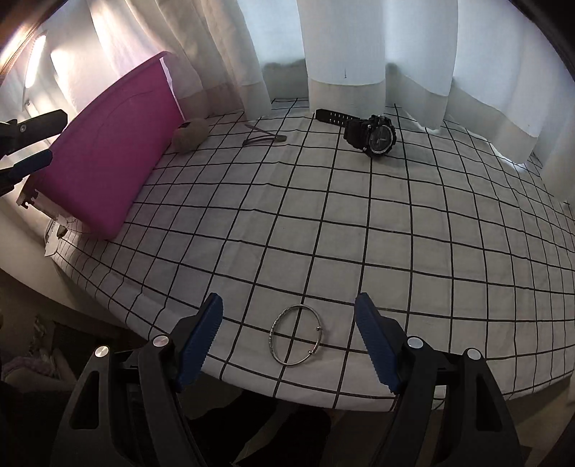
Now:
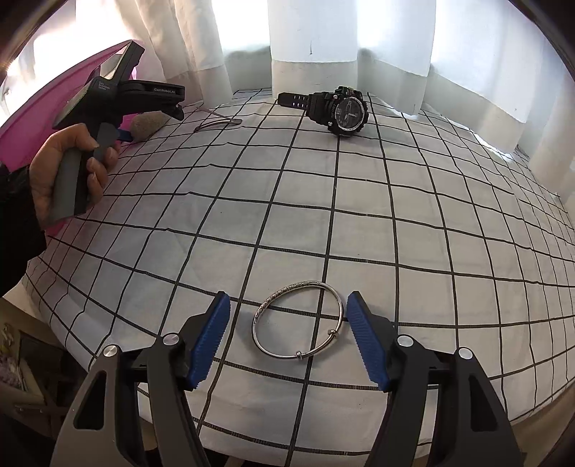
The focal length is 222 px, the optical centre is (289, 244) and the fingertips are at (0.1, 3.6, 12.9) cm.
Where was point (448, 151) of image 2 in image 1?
[463, 168]
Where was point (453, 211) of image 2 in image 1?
[460, 227]
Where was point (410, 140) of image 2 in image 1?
[431, 158]
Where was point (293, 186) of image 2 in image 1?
[337, 207]
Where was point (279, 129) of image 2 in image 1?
[320, 149]
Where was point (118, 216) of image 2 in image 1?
[185, 225]
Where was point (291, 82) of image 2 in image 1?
[328, 100]
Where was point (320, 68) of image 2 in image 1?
[354, 90]
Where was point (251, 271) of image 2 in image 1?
[310, 274]
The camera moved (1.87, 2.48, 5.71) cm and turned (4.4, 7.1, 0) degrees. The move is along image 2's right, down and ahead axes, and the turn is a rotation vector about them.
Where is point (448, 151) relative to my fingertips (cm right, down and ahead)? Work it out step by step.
Match in image 1: (463, 168)
Lens distortion: too large to triangulate
Depth by eye ≈ 19.8 cm
Right of the camera ≈ 19.2 cm
Down from the camera ≈ -11.1 cm
From the fingertips = (right, down, depth) - fingertips = (19.2, -11.1, 19.8) - (0.1, 3.6, 12.9) = (19.1, -14.7, 6.9) cm
Between the fingers? no
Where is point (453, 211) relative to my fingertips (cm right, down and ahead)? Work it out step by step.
Match in image 1: (460, 227)
Lens distortion: too large to triangulate
Depth by eye ≈ 15.0 cm
Right of the camera ≈ 14.1 cm
Down from the camera ≈ -2.8 cm
From the fingertips = (right, down, depth) - fingertips = (14.1, -2.8, 15.0) - (0.1, 3.6, 12.9) = (14.0, -6.4, 2.1) cm
Between the fingers? no
